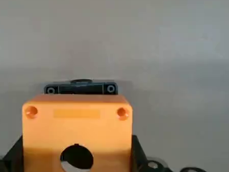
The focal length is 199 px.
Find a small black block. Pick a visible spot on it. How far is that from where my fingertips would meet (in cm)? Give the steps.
Where the fingertips would meet: pixel (80, 141), depth ≈ 15.6 cm
Small black block: pixel (80, 88), depth ≈ 18.7 cm
Ahead = object depth - fingertip depth = 18.7 - 15.6 = 3.1 cm
Right of the fingertips ≈ -0.1 cm
Down from the fingertips ≈ -4.0 cm
Distance = sqrt(ahead^2 + right^2 + down^2) = sqrt(3.1^2 + (-0.1)^2 + (-4.0)^2) = 5.1 cm
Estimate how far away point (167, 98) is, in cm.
21.8
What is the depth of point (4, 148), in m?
0.220
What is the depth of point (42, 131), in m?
0.125
